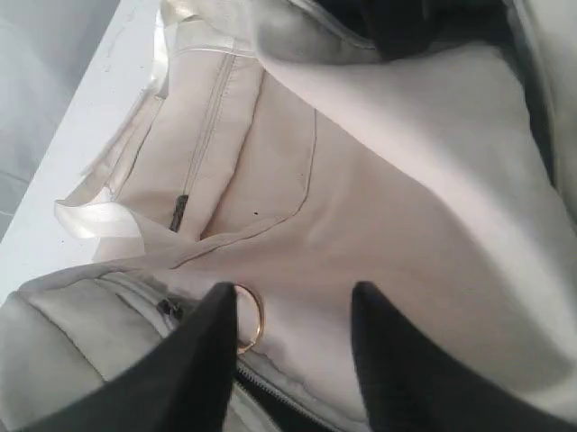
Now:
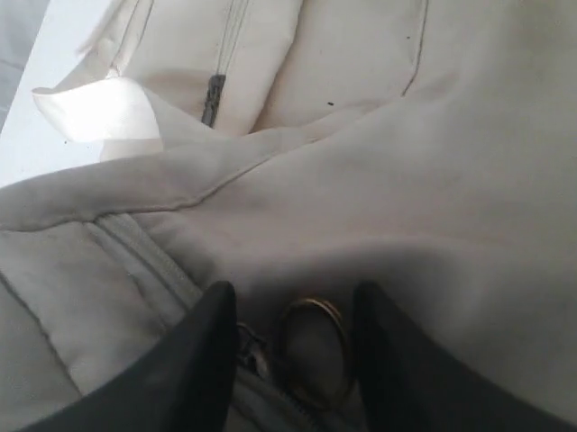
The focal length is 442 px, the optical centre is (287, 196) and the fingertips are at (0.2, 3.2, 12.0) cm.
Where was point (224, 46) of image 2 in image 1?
[188, 175]
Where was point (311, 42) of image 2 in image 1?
[243, 171]
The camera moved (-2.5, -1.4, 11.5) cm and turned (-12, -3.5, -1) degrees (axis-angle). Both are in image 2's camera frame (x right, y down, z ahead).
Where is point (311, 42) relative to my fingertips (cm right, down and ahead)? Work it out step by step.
In image 1: (243, 171)
Lens distortion: small
With the camera's turn undone = (243, 171) rotated by (12, 3.5, 1) degrees = (270, 75)
Shift in x = 270 − 311 = -41 px
Pixels from centre = 270 − 287 = -17 px
Depth = (focal length × move right − pixels from centre × move ahead) ÷ shift = (442 × (-2.5) − (-17) × 11.5) ÷ (-41) = (-1105 − (-195.5)) ÷ (-41) = -909.5 ÷ (-41) = 22.2 cm
Right of the camera = (x − centre x) × depth ÷ focal length = (311 − 287) × 22.2 ÷ 442 = 1.2 cm
Down from the camera = (y − centre y) × depth ÷ focal length = (42 − 196) × 22.2 ÷ 442 = -7.7 cm
Offset = (right, down, depth) − fingertips = (1.2, -7.7, 22.2) − (0.2, 3.2, 12.0) = (1.0, -10.9, 10.2) cm
Between the fingers? no
